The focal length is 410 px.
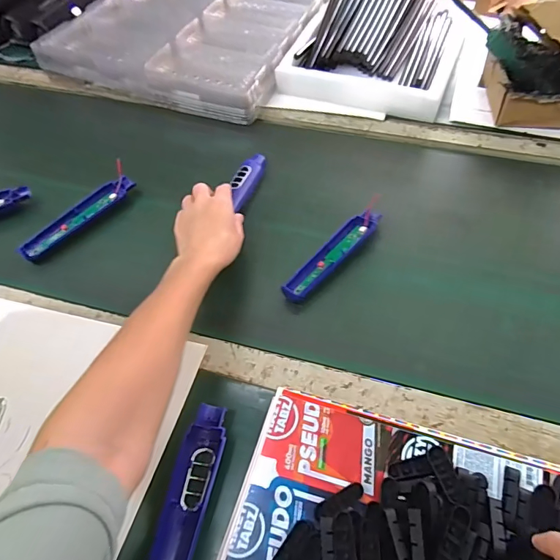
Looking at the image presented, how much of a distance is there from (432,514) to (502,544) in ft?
0.183

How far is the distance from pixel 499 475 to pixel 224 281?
14.42 inches

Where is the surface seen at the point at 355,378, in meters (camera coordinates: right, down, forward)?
(0.083, 0.106, 0.441)

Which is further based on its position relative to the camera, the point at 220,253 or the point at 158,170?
the point at 158,170

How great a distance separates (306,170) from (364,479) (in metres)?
0.432

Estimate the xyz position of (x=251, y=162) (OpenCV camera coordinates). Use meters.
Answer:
(-0.041, -0.182, 0.637)

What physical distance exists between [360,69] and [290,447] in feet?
2.132

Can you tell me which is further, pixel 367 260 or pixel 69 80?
pixel 69 80

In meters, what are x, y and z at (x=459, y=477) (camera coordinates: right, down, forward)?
(0.158, 0.172, 0.351)

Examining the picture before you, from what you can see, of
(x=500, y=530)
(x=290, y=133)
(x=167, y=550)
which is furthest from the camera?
(x=290, y=133)

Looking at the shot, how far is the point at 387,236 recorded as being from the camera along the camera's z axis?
0.525m

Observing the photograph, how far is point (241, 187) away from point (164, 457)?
0.360 metres

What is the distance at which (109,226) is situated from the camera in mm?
617

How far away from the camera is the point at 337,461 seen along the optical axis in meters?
0.387

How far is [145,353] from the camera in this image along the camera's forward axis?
0.352 metres

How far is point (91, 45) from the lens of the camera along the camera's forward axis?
854mm

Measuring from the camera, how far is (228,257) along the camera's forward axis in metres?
0.483

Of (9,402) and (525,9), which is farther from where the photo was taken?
(525,9)

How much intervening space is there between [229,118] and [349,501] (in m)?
0.603

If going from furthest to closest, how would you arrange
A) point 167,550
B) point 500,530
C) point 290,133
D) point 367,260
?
point 290,133
point 367,260
point 167,550
point 500,530

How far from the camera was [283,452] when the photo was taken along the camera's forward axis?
0.397 m

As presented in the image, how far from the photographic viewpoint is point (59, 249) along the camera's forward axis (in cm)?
59.9

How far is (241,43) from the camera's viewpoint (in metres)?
0.797
